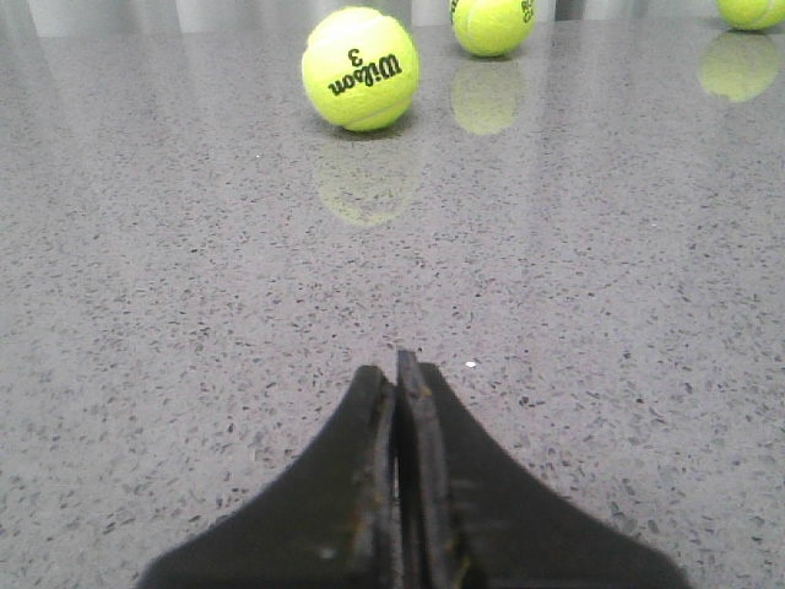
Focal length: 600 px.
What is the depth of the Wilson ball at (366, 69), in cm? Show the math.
Actual size ≈ 6.6 cm
Opposite edges: (302, 69), (418, 69)
Size in the image = 418 - 302 = 116 px
Depth = focal length × actual size / size in the image = 600 × 6.6 / 116 = 34.1 cm
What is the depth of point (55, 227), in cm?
28.1
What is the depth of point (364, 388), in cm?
10.5
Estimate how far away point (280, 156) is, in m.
0.34
